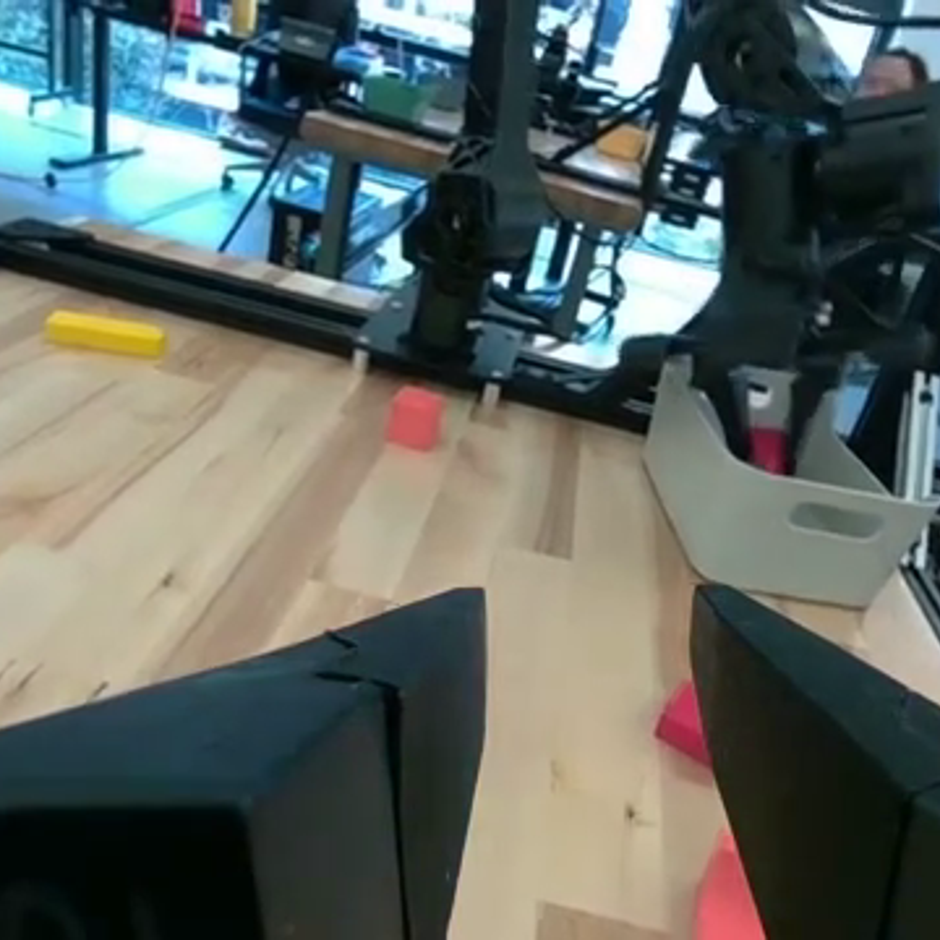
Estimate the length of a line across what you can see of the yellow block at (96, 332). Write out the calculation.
True span ~ 7.9 cm
Endpoints: (45, 325), (161, 342)
Span in the image = sqrt((161 - 45)**2 + (342 - 325)**2) = 117 px
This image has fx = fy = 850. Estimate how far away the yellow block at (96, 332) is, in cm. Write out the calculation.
Depth = focal length * true span / span in the image = 850 * 7.9 / 117 = 57.4 cm
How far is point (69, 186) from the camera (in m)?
3.565
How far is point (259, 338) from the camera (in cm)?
69.1
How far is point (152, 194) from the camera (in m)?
3.740
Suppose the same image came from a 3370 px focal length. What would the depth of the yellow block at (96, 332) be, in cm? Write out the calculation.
Depth = focal length * true span / span in the image = 3370 * 7.9 / 117 = 227.5 cm
